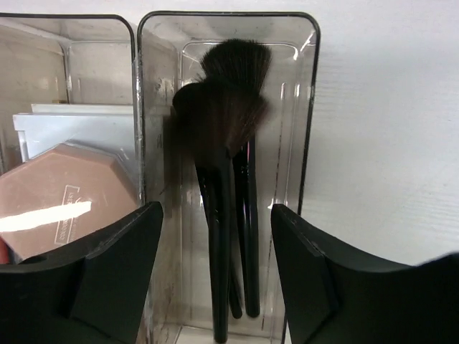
To grasp the tan palette at pixel (64,197), the jaws have to slide left.
Looking through the camera, the tan palette at pixel (64,197) is about 5.2 in away.
